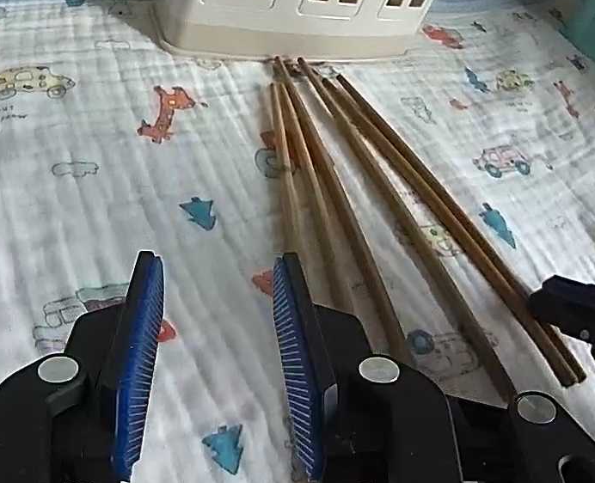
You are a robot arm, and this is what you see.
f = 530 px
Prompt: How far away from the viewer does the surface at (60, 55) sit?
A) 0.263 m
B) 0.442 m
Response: A

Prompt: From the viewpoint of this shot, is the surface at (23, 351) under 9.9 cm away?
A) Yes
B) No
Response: B

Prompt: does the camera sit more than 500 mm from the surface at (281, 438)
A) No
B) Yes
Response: A

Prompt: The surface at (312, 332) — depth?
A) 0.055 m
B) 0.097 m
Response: B

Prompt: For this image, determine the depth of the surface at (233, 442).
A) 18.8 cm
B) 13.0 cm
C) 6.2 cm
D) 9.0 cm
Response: A

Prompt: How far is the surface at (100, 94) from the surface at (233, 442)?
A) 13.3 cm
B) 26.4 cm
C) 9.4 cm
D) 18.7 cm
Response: D

